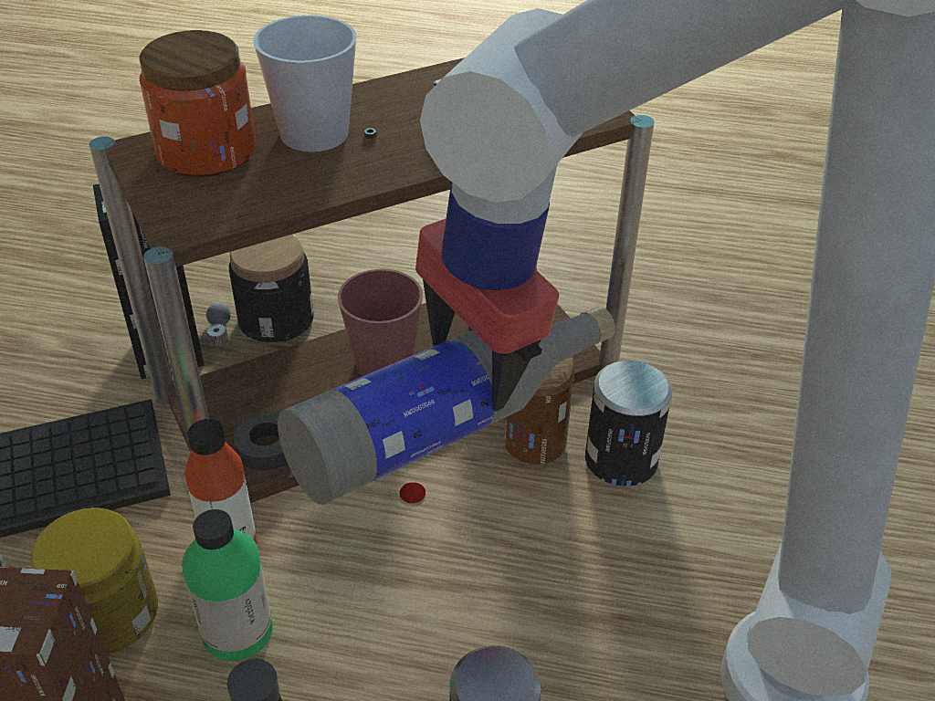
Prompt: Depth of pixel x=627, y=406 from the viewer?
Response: It's 99.5 cm away.

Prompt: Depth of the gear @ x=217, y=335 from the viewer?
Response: It's 120.1 cm away.

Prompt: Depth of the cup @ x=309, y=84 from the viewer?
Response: It's 87.7 cm away.

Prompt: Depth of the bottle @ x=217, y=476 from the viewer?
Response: It's 91.6 cm away.

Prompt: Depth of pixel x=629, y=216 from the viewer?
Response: It's 103.5 cm away.

